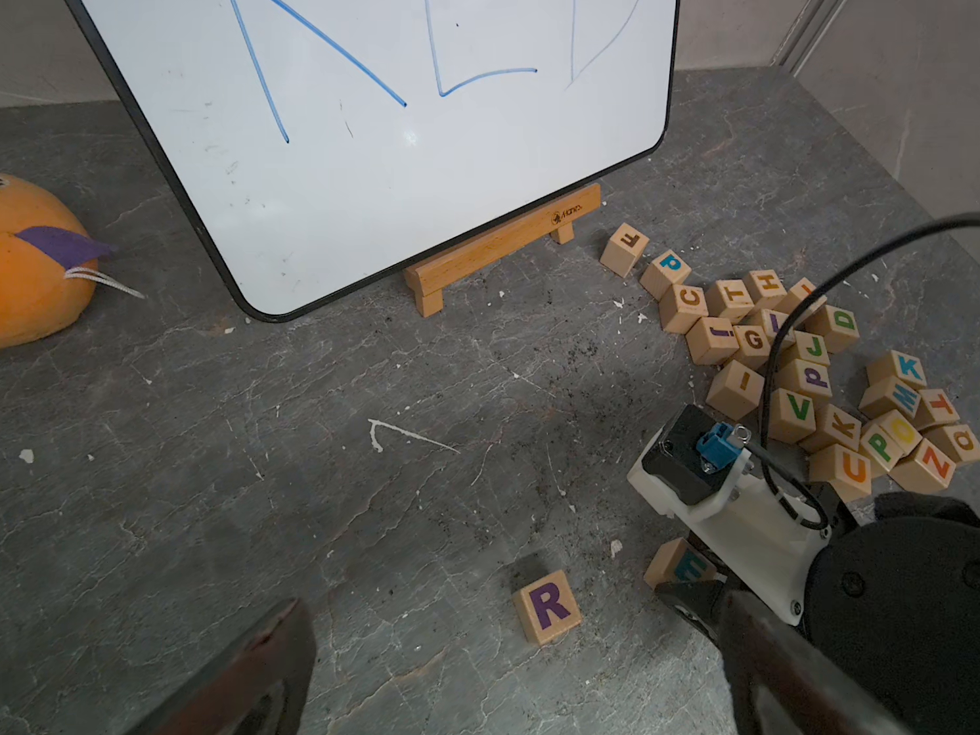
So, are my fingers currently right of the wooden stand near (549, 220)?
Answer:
no
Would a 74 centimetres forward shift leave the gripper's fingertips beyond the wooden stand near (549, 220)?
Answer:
yes
